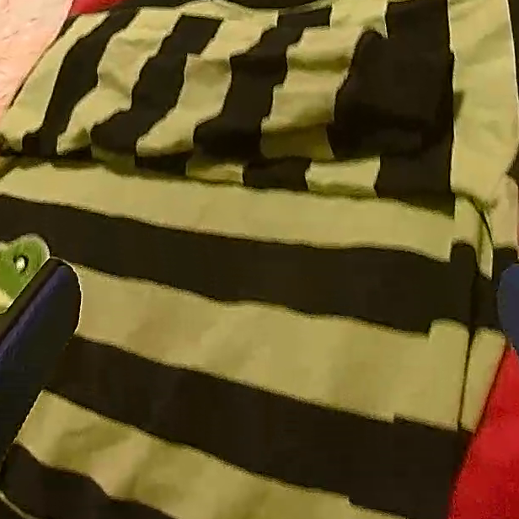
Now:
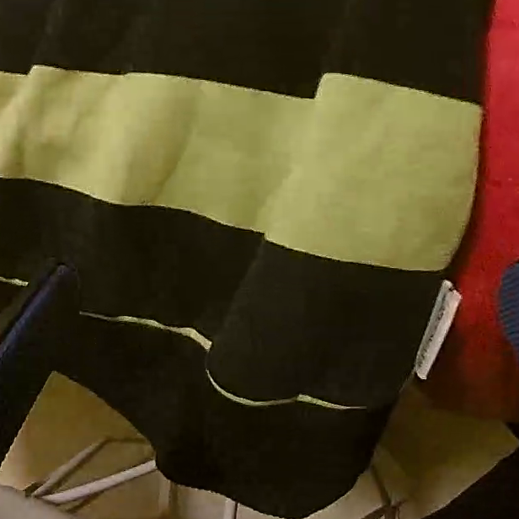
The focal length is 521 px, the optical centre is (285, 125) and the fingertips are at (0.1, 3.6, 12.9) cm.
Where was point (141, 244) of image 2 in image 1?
out of view
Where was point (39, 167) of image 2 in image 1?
[146, 497]
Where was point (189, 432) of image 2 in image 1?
out of view
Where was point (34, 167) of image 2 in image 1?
[142, 496]
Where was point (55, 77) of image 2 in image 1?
[163, 445]
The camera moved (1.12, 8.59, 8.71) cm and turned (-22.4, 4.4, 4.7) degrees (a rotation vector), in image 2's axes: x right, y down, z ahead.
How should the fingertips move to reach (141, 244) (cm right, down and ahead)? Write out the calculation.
In image 1: out of view, so can't triangulate
Estimated depth ≈ 15.5 cm
Right of the camera ≈ -4.5 cm
Down from the camera ≈ 3.7 cm
Offset = (right, down, depth) - fingertips = (-4.5, 3.7, 15.5) - (0.1, 3.6, 12.9) = (-4.6, 0.1, 2.6) cm
Would closing now pinch that exact spot? no
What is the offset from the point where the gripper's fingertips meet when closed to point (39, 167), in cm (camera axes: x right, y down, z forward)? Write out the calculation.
In image 1: (146, 497)
Lens distortion: noticeable, but triangulation still works here
Without the rotation = (146, 497) rotated by (22.4, -4.4, -4.7) degrees = (148, 260)
Disparity in x = 148 - 39 = 109 px
Pixels from centre = 148 - 285 = -137 px
Depth = (focal length * move right - pixels from centre * move ahead) / disparity = (521 * 1.12 - (-137) * 8.71) / 109 = (583.52 - (-1193.27)) / 109 = 1776.79 / 109 = 16.3 cm
Right of the camera ≈ -8.4 cm
Down from the camera ≈ 1.4 cm
Offset = (right, down, depth) - fingertips = (-8.4, 1.4, 16.3) - (0.1, 3.6, 12.9) = (-8.5, -2.2, 3.4) cm
Would closing now pinch that exact spot? no
